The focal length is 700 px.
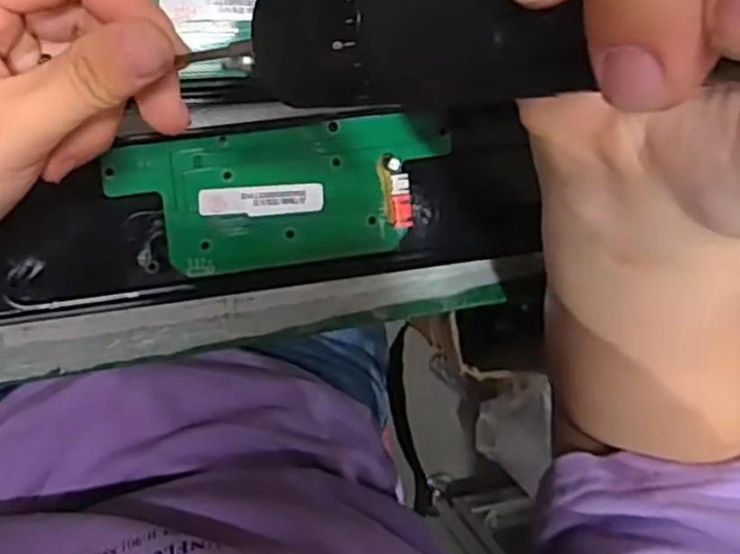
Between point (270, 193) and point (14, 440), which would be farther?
point (14, 440)

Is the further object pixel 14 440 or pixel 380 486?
pixel 380 486

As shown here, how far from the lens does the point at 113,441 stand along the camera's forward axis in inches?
14.21

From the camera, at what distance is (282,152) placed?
269 mm

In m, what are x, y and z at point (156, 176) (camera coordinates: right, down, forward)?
(-0.082, -0.038, 0.254)

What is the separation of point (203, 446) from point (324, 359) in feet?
0.463

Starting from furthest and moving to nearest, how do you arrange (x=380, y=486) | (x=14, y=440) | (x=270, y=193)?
(x=380, y=486) > (x=14, y=440) > (x=270, y=193)

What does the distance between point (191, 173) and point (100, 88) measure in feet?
0.274

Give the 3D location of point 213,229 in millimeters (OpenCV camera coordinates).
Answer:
(-62, -18, 266)

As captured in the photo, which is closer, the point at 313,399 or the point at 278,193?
the point at 278,193

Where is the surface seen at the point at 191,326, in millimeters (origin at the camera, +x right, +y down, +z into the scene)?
(-76, 20, 289)

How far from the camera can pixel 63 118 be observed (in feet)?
0.580

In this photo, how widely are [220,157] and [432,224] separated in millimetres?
94

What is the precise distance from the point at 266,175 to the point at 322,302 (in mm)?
63

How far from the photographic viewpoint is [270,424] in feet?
1.335

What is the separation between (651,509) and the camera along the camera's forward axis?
290 millimetres

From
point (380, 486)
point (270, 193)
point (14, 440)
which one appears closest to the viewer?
point (270, 193)

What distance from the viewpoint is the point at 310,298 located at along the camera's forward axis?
0.302m

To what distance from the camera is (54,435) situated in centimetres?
36.0

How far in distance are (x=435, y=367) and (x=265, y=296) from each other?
3.066 ft

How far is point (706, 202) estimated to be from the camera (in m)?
0.138

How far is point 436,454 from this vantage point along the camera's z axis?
1.238 m

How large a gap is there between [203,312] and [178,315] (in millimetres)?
10
